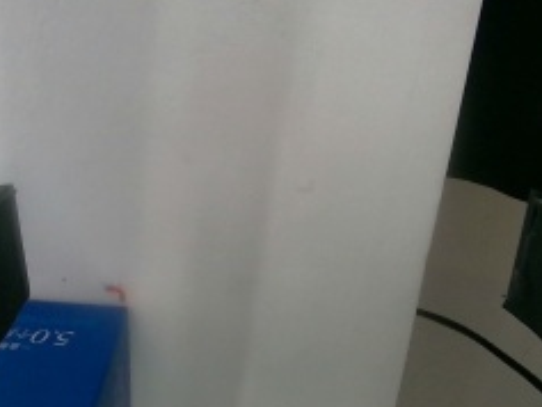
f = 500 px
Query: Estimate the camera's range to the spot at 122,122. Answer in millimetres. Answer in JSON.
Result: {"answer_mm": 204}
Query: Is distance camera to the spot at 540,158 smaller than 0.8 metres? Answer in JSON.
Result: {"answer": true}
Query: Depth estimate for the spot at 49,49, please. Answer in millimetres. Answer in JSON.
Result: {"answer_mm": 191}
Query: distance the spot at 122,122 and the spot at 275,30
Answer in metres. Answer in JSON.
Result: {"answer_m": 0.07}
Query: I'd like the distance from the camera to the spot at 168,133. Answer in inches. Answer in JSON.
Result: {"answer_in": 8}
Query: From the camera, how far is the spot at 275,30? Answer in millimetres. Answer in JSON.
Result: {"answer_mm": 197}
